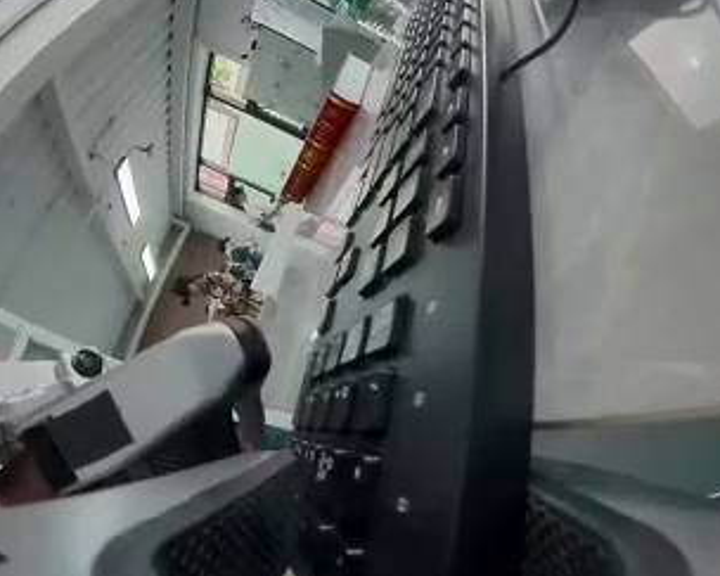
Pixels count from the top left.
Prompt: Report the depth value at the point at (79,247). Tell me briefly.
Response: Maybe 11.2 feet.

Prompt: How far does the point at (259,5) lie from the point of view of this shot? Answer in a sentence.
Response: I'd say 8.3 feet.

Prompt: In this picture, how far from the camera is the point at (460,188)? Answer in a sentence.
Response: It's about 0.3 feet away.

